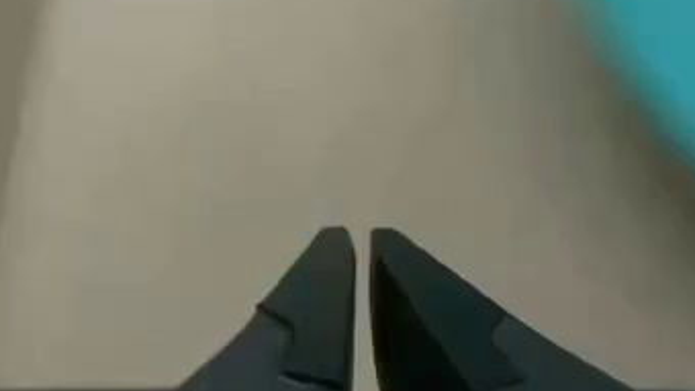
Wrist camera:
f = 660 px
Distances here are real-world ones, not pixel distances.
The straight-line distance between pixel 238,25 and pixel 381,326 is 10 cm.
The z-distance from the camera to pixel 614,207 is 16 cm.
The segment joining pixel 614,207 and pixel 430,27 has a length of 6 cm.
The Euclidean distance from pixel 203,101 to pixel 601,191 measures 10 cm.
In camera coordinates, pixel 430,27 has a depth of 17 cm.
